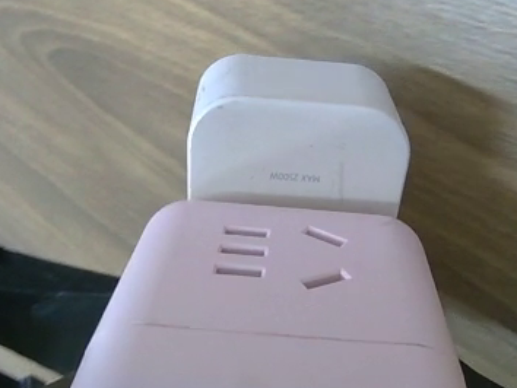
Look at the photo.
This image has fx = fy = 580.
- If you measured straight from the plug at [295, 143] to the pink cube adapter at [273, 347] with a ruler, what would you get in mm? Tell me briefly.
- Best guess: 47 millimeters.
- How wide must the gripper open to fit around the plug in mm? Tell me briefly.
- Maybe 43 millimeters.
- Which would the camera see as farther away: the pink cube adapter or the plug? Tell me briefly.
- Looks like the plug.
